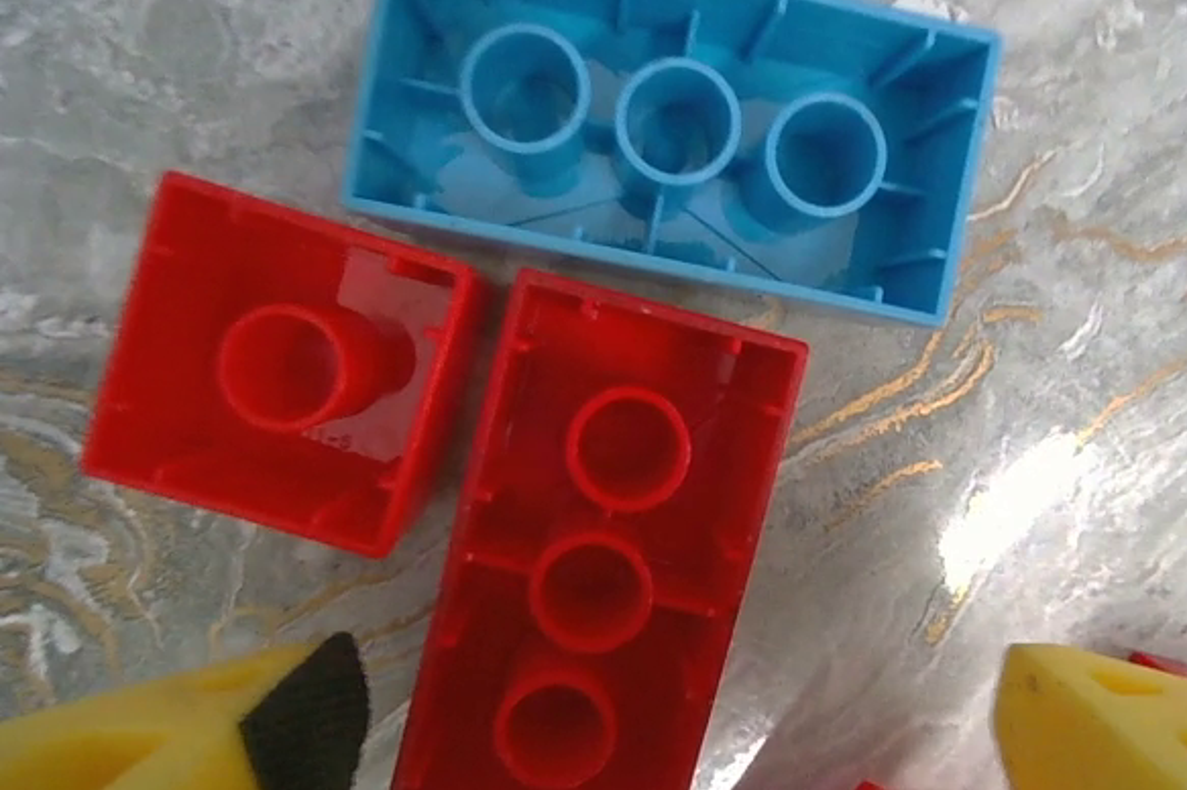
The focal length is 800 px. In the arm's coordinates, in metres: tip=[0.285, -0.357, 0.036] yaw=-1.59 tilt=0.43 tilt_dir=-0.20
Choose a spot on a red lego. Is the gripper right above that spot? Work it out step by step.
Red lego: at (581, 579)
Spot straight below the gripper: (672, 688)
Error right in the image ≈ -0.011 m
Error up in the image ≈ 0.012 m
Image right, in the arm's axes = (cos(yaw), sin(yaw)) = (cos(-1.59), sin(-1.59)) = (-0.019, -1.000)
Image up, in the arm's axes = (-sin(yaw), cos(yaw)) = (1.000, -0.019)
Move = error right · image right + error up · image up = -0.011 · (-0.019, -1.000) + 0.012 · (1.000, -0.019) = (0.012, 0.011) m
Goal = tip + move = (0.285, -0.357) + (0.012, 0.011) = (0.297, -0.346) m
Distance to move = √(0.012² + 0.011²) = 0.016 m
Lined up (within 0.02 m)? 0.016 < 0.02, so yes
